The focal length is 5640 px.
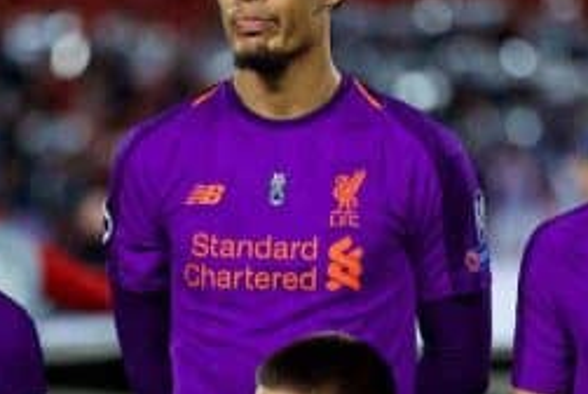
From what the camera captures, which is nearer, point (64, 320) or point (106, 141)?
point (64, 320)

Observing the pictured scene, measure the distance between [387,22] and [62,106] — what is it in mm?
18618

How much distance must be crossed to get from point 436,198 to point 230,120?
0.46m

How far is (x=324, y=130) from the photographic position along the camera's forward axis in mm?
11715

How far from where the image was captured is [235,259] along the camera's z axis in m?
11.6

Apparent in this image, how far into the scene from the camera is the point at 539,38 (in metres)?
76.6

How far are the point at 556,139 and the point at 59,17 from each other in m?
34.0

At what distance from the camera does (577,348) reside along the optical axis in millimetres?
11417

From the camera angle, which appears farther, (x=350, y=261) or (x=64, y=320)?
(x=64, y=320)

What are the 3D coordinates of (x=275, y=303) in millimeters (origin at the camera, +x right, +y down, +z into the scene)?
(-38, 218, 11560)

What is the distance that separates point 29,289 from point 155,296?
8504 millimetres

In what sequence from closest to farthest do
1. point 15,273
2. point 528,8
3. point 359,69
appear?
point 15,273 → point 528,8 → point 359,69

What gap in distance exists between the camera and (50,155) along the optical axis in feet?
172

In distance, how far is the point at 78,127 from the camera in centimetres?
5642

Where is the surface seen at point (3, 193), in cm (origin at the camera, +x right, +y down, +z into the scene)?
(-243, -3, 4716)

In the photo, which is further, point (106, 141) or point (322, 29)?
point (106, 141)

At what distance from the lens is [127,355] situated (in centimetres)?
1243

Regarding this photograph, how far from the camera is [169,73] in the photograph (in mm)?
58200

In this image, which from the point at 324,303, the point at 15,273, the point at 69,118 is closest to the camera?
the point at 324,303

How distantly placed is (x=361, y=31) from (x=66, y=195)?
31.5 m

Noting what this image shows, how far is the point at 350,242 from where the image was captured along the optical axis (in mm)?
11569

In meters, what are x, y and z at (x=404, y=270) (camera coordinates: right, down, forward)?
(0.23, 0.15, 11.73)

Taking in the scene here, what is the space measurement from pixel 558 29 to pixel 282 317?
61559 mm
